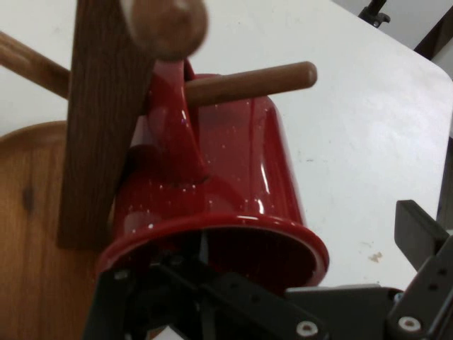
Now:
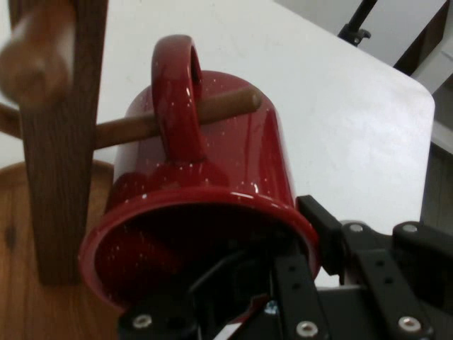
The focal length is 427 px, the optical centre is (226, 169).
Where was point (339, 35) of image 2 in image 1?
[359, 16]
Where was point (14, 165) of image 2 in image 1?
[32, 127]
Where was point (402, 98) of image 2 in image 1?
[423, 82]
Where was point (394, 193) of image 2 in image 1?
[413, 177]
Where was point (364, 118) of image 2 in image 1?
[385, 100]
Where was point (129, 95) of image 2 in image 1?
hidden
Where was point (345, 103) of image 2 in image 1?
[365, 83]
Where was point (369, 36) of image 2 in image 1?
[388, 20]
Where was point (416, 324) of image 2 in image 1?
on the gripper
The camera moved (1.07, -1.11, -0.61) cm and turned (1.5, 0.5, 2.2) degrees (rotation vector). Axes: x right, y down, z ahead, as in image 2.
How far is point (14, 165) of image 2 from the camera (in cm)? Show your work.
Match in image 1: (32, 127)
Lens distortion: small
Corrected for the turn = (32, 127) rotated by (-1.5, -0.5, -2.2) degrees = (27, 146)
Shift in y = 146 - 165 = -19 px
Pixels from centre = 146 - 169 = -23 px
Depth = (focal length * move down - pixels from centre * move ahead) / shift = (427 * (-1.11) - (-23) * (-0.61)) / (-19) = (-473.97 - 14.03) / (-19) = -488 / (-19) = 25.7 cm
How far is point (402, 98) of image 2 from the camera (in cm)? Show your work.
Match in image 1: (423, 82)
Lens distortion: small
Corrected for the turn = (423, 82) rotated by (-1.5, -0.5, -2.2) degrees = (414, 87)
Shift in x = 414 - 402 = 12 px
Pixels from centre = 414 - 226 = 188 px
Depth = (focal length * move right - pixels from centre * move ahead) / shift = (427 * 1.07 - 188 * (-0.61)) / 12 = (456.89 - (-114.68)) / 12 = 571.57 / 12 = 47.6 cm
